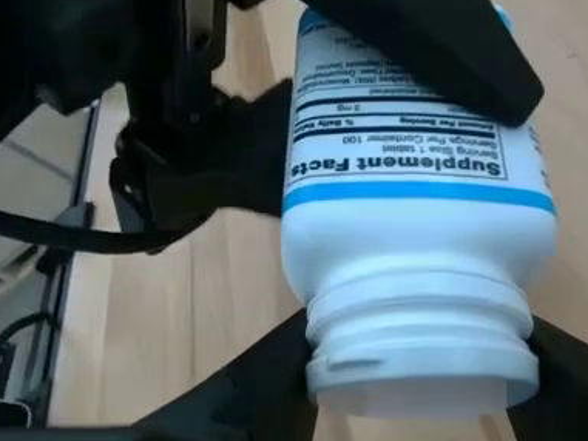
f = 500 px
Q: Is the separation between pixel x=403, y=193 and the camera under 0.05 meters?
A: No.
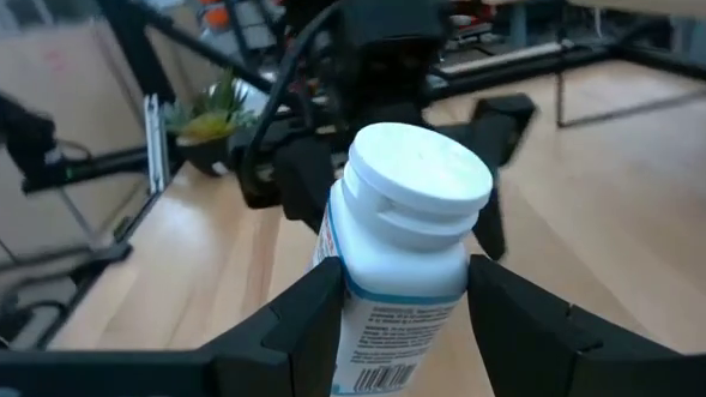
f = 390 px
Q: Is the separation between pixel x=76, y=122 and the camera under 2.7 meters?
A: Yes.
